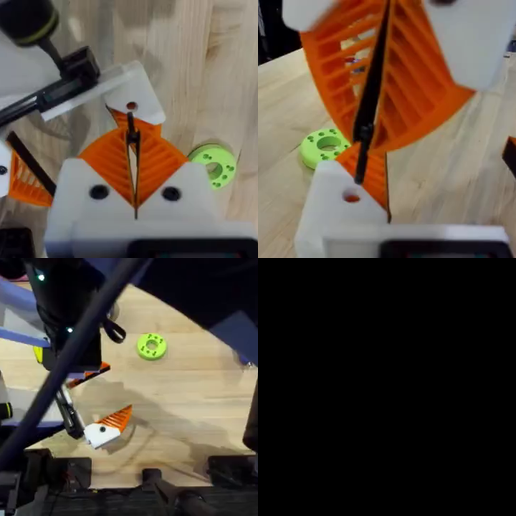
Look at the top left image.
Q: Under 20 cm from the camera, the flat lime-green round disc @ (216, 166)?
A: No
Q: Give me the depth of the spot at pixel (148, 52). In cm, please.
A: 37.8 cm
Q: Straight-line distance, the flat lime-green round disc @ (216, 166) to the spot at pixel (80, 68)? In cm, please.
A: 35.9 cm
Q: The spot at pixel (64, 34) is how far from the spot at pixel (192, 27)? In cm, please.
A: 17.8 cm
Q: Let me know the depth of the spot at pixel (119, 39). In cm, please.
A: 36.6 cm
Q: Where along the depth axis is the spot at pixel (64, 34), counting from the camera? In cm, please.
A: 35.6 cm
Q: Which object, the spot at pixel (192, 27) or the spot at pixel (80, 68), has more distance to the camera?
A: The spot at pixel (192, 27)
